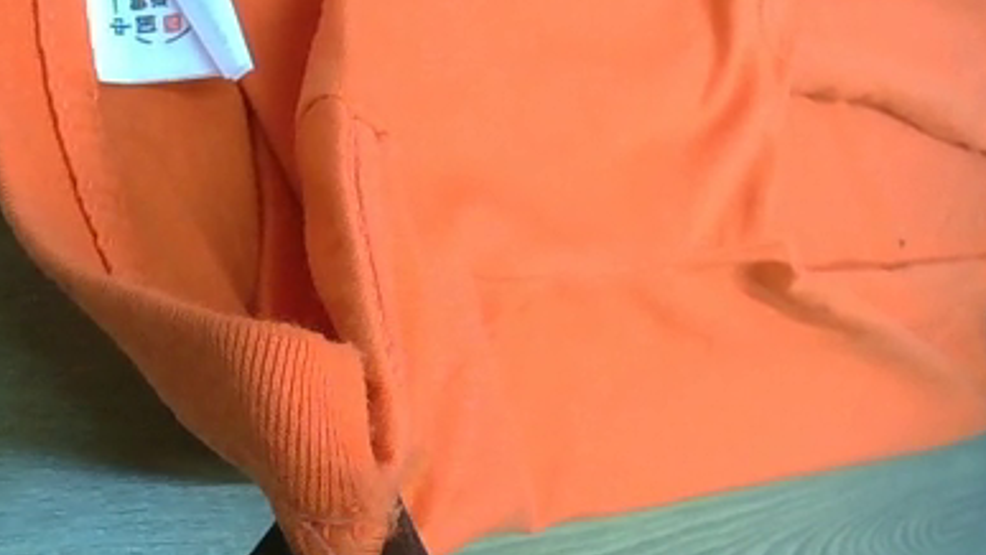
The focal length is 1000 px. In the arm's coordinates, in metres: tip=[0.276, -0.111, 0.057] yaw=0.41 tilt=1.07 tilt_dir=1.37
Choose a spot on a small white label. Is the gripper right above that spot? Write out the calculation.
Small white label: pixel (164, 21)
Going straight down, the gripper lands at: (163, 451)
Error right in the picture ≈ -0.001 m
Error up in the picture ≈ 0.077 m
Picture right, in the arm's axes = (cos(yaw), sin(yaw)) = (cos(0.41), sin(0.41)) = (0.917, 0.399)
Picture up, in the arm's axes = (-sin(yaw), cos(yaw)) = (-0.399, 0.917)
Move = error right × picture right + error up × picture up = -0.001 × (0.917, 0.399) + 0.077 × (-0.399, 0.917) = (-0.032, 0.070) m
Target = tip + move = (0.276, -0.111) + (-0.032, 0.070) = (0.244, -0.041) m
Distance to move = √((-0.032)² + 0.070²) = 0.077 m
Lined up (within 0.02 m)? 0.077 ≥ 0.02, so no
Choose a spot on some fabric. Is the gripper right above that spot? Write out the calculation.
Fabric: pixel (594, 197)
Going straight down, the gripper lands at: (163, 451)
Error right in the picture ≈ 0.131 m
Error up in the picture ≈ 0.054 m
Picture right, in the arm's axes = (cos(yaw), sin(yaw)) = (cos(0.41), sin(0.41)) = (0.917, 0.399)
Picture up, in the arm's axes = (-sin(yaw), cos(yaw)) = (-0.399, 0.917)
Move = error right × picture right + error up × picture up = 0.131 × (0.917, 0.399) + 0.054 × (-0.399, 0.917) = (0.099, 0.102) m
Target = tip + move = (0.276, -0.111) + (0.099, 0.102) = (0.375, -0.009) m
Distance to move = √(0.099² + 0.102²) = 0.142 m
Lined up (within 0.02 m)? 0.142 ≥ 0.02, so no
